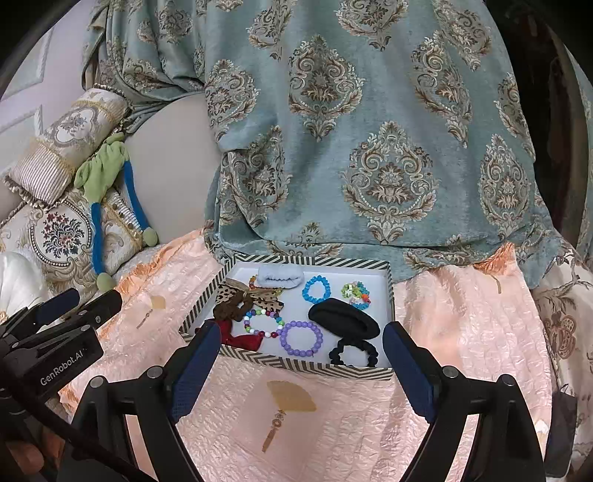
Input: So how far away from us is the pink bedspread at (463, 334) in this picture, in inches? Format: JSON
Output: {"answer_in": 11.0}
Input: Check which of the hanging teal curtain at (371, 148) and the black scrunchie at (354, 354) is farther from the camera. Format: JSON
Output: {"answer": "hanging teal curtain"}
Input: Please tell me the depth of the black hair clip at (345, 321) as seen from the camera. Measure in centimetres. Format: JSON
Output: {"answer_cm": 32.3}
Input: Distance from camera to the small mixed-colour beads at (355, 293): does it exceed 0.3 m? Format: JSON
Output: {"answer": true}
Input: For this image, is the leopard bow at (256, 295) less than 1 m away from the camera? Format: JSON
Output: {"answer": true}
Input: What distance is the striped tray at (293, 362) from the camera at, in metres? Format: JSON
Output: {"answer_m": 0.275}
